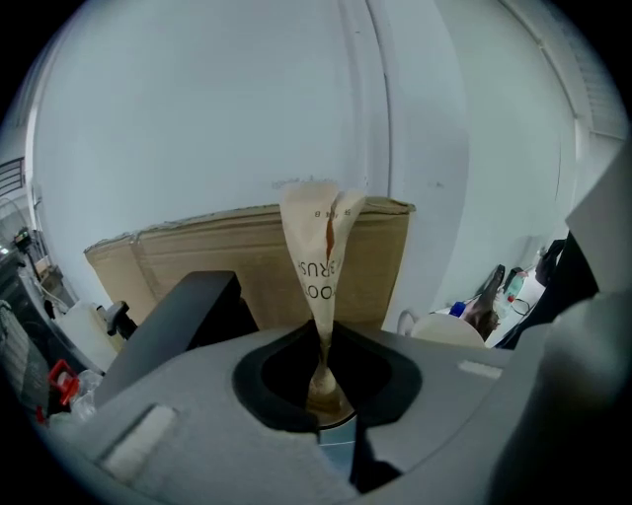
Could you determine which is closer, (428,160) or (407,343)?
(407,343)

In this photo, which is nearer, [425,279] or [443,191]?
[443,191]

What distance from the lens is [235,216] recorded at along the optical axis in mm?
118

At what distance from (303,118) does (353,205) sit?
0.359 ft

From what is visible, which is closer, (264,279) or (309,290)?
(309,290)

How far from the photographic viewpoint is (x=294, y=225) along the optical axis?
90mm

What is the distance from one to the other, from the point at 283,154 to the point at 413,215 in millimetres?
145

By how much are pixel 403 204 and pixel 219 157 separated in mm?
190

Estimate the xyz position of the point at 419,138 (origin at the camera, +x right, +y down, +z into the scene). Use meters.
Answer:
(0.098, -0.106, 0.106)

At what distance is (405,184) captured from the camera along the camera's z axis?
0.12 meters

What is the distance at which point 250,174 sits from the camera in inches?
5.41

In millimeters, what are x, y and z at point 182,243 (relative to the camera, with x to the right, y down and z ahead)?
(-142, -7, 127)

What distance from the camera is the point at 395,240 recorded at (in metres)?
0.13

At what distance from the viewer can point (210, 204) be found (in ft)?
0.48

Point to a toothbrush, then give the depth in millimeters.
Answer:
(319, 247), 84 millimeters

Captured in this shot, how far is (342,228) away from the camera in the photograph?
0.09m

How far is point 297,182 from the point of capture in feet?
0.47

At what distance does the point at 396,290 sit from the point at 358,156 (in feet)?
0.53
